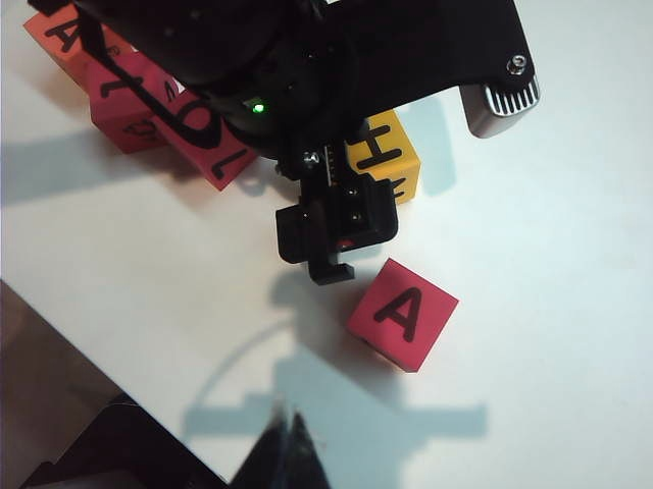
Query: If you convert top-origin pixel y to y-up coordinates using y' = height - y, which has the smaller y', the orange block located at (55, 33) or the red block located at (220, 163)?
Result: The red block.
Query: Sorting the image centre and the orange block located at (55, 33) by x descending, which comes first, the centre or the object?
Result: The centre.
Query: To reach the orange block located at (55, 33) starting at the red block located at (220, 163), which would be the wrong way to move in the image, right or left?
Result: Right.
